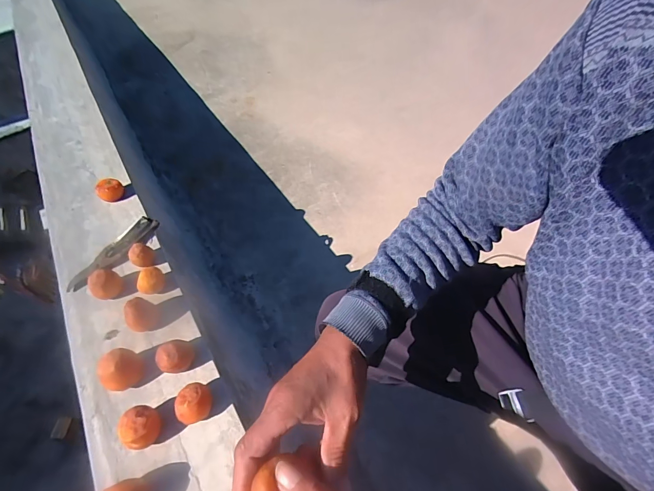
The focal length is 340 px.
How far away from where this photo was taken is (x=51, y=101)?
1041 mm

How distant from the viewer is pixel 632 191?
21.9 centimetres

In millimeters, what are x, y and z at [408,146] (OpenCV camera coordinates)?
(324, -395, 1356)

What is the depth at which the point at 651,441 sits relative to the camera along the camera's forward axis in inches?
9.57

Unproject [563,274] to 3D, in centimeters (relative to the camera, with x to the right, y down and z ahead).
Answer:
(19.7, 2.4, 28.3)

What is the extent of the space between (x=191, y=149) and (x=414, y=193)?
89.1 centimetres

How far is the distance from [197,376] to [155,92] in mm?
1584

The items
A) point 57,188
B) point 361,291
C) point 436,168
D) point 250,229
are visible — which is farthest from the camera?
point 436,168

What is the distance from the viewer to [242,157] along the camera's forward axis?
1.358 metres

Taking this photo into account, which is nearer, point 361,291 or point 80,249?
point 361,291

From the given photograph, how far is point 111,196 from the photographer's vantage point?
2.494ft

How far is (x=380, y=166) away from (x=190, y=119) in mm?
873

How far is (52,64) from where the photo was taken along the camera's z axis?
3.843 ft

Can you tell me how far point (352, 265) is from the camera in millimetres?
998

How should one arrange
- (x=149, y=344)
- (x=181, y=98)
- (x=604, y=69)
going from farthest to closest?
(x=181, y=98)
(x=149, y=344)
(x=604, y=69)

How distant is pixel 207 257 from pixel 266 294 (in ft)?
0.757

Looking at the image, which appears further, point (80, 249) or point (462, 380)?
point (80, 249)

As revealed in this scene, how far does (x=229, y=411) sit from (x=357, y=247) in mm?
636

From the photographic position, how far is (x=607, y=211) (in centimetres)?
23.8

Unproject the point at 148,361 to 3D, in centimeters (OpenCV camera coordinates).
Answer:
(-27.8, 18.0, 52.9)

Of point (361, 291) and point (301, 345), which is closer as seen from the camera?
point (361, 291)

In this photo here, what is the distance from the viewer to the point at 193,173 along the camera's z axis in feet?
4.156

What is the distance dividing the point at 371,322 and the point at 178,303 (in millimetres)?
402
